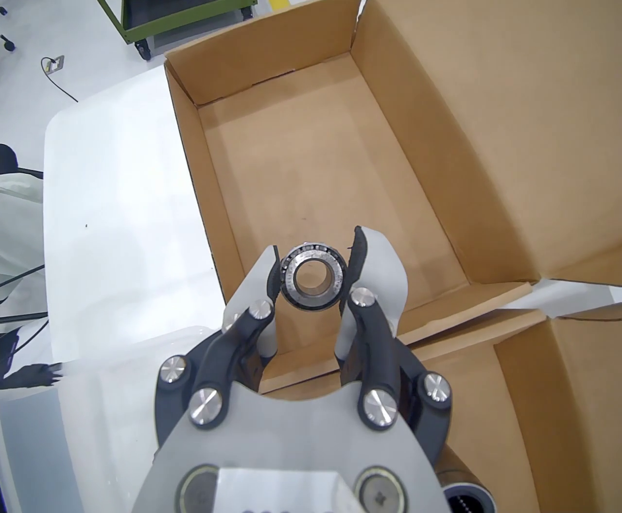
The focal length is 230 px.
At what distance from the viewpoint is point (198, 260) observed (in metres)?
0.245

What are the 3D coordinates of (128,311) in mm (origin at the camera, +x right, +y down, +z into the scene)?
(-187, 67, 242)

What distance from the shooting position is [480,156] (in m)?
0.167

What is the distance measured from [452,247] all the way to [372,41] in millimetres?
227

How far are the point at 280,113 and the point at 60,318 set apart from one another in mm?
344

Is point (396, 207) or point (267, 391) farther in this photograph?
point (396, 207)

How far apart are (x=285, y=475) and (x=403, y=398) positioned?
0.041 m

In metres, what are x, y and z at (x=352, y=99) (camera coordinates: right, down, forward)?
(0.055, -0.170, 0.259)

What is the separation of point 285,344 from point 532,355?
19.7 cm

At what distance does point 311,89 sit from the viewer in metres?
0.266

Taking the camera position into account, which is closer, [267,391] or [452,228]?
[267,391]

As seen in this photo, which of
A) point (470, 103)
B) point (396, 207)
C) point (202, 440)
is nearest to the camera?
point (202, 440)

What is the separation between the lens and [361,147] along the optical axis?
247 mm

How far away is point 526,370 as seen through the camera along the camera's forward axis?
0.540 ft

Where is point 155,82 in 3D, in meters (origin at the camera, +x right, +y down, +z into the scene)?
(-0.198, -0.224, 0.297)

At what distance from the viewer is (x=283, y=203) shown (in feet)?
0.798

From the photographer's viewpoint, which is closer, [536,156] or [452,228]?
[536,156]

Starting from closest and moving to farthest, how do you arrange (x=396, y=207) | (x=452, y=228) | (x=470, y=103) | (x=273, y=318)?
1. (x=273, y=318)
2. (x=470, y=103)
3. (x=452, y=228)
4. (x=396, y=207)

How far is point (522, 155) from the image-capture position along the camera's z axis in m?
0.156

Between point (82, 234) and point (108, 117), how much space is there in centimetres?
16.1

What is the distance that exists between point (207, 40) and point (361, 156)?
190 mm

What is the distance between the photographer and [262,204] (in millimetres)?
245

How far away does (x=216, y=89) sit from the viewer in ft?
0.862
